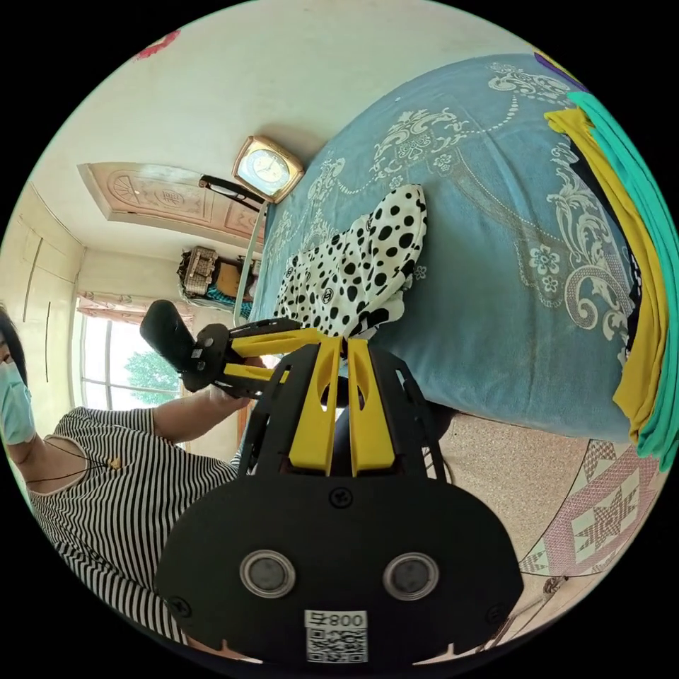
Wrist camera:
1. Which of pixel (464, 450) and pixel (428, 388) is the camera farther from?
Pixel (464, 450), I'd say.
2. what is distance of pixel (381, 322) to the camera
About 33.5 centimeters.
3. I'm trying to figure out if pixel (361, 231) or pixel (274, 433) is closer to the camera. Which?
Pixel (274, 433).
4. Please determine how far apart pixel (381, 322) and pixel (276, 261) are.
About 82.8 centimeters apart.
5. Tell me how far into the scene pixel (276, 261) sits, measured from the camera.
Approximately 94.0 centimeters.
